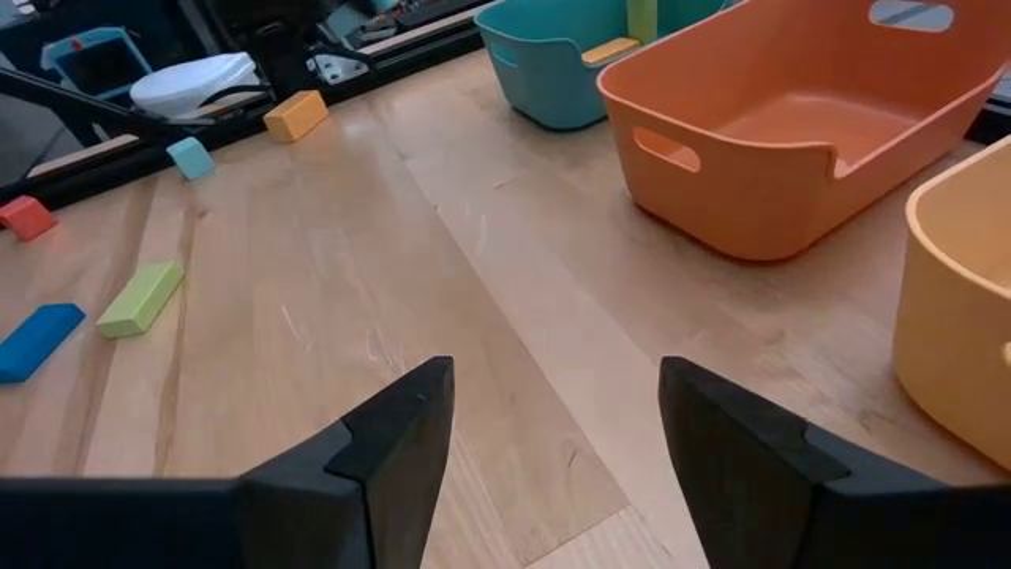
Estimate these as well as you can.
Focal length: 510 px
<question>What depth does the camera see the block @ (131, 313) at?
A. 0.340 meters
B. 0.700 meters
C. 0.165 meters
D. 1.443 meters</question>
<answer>A. 0.340 meters</answer>
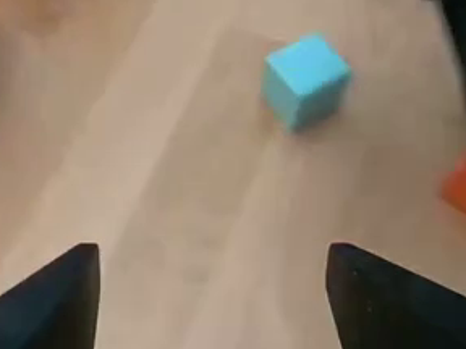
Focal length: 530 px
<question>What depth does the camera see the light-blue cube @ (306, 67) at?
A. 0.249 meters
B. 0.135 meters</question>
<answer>A. 0.249 meters</answer>
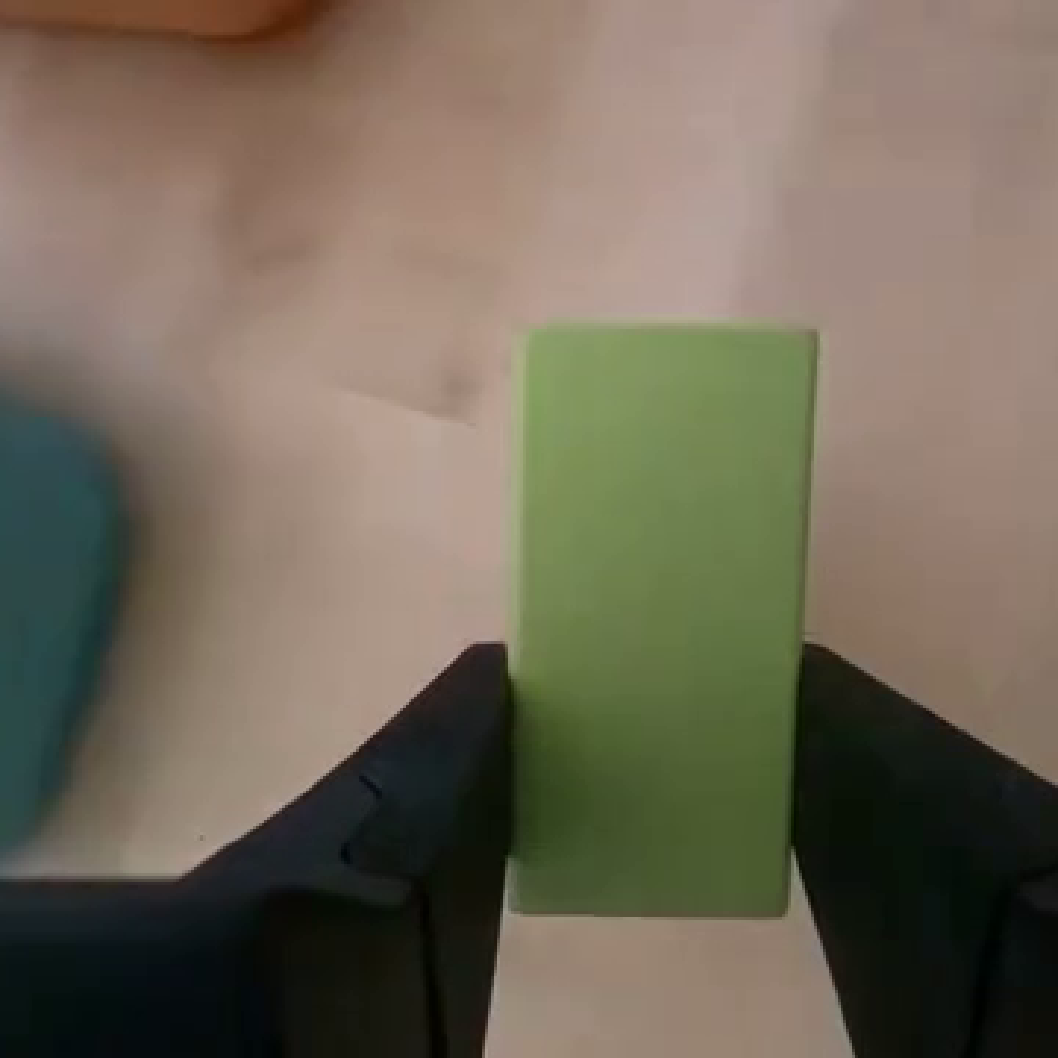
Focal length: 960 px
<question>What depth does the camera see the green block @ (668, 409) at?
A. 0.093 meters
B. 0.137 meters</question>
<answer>A. 0.093 meters</answer>
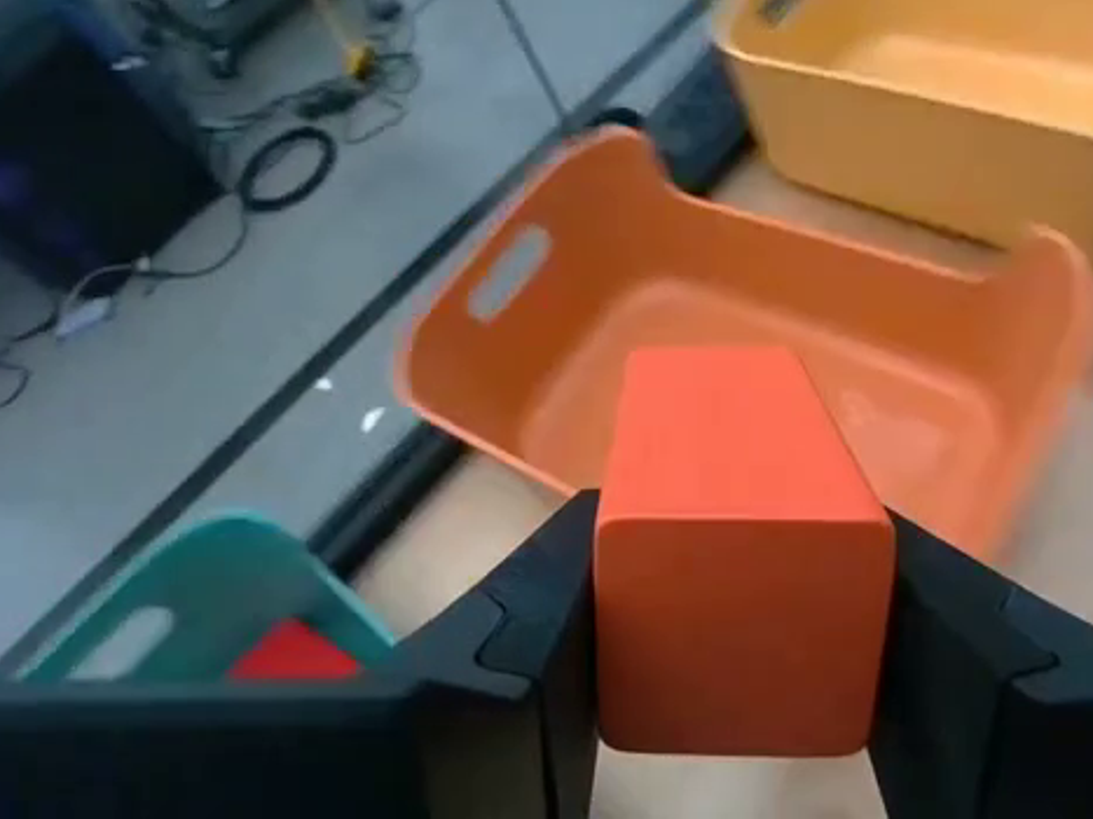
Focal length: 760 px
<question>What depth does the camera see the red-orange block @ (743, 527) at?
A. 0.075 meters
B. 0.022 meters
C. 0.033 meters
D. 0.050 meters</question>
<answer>A. 0.075 meters</answer>
